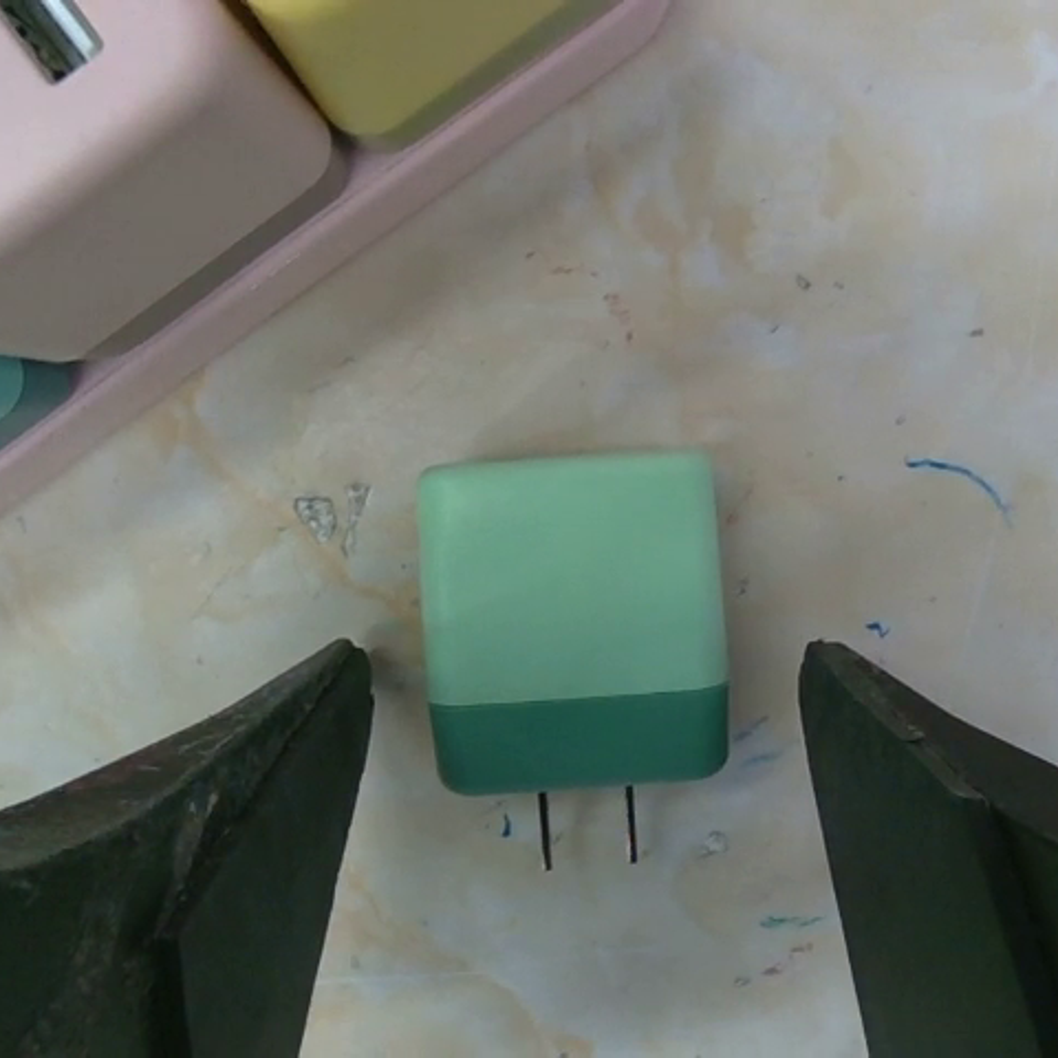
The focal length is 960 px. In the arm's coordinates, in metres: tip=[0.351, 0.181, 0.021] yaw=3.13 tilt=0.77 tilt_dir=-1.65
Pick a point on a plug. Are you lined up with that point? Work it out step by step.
Plug: at (571, 596)
Where the gripper would land if lowered straight down: (590, 666)
Offset right in the picture ~ -0.003 m
Offset up in the picture ~ 0.015 m
Picture right, in the arm's axes = (cos(yaw), sin(yaw)) = (cos(3.13), sin(3.13)) = (-1.000, 0.012)
Picture up, in the arm's axes = (-sin(yaw), cos(yaw)) = (-0.012, -1.000)
Move = offset right * picture right + offset up * picture up = -0.003 * (-1.000, 0.012) + 0.015 * (-0.012, -1.000) = (0.003, -0.015) m
New position = tip + move = (0.351, 0.181) + (0.003, -0.015) = (0.354, 0.166) m
Distance to move = sqrt(0.003**2 + (-0.015)**2) = 0.015 m
Lined up (within 0.02 m)? 0.015 < 0.02, so yes
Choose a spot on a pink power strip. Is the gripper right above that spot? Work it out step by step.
Pink power strip: at (397, 181)
Where the gripper would land if lowered straight down: (590, 666)
Offset right in the picture ~ -0.028 m
Offset up in the picture ~ 0.073 m
Picture right, in the arm's axes = (cos(yaw), sin(yaw)) = (cos(3.13), sin(3.13)) = (-1.000, 0.012)
Picture up, in the arm's axes = (-sin(yaw), cos(yaw)) = (-0.012, -1.000)
Move = offset right * picture right + offset up * picture up = -0.028 * (-1.000, 0.012) + 0.073 * (-0.012, -1.000) = (0.027, -0.073) m
New position = tip + move = (0.351, 0.181) + (0.027, -0.073) = (0.378, 0.108) m
Distance to move = sqrt(0.027**2 + (-0.073)**2) = 0.078 m
Lined up (within 0.02 m)? 0.078 >= 0.02, so no
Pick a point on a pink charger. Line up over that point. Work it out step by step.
Pink charger: at (1, 170)
Where the gripper would land if lowered straight down: (590, 666)
Offset right in the picture ~ -0.049 m
Offset up in the picture ~ 0.055 m
Picture right, in the arm's axes = (cos(yaw), sin(yaw)) = (cos(3.13), sin(3.13)) = (-1.000, 0.012)
Picture up, in the arm's axes = (-sin(yaw), cos(yaw)) = (-0.012, -1.000)
Move = offset right * picture right + offset up * picture up = -0.049 * (-1.000, 0.012) + 0.055 * (-0.012, -1.000) = (0.048, -0.056) m
New position = tip + move = (0.351, 0.181) + (0.048, -0.056) = (0.399, 0.125) m
Distance to move = sqrt(0.048**2 + (-0.056)**2) = 0.074 m
Lined up before moving (within 0.02 m)? 0.074 >= 0.02, so no
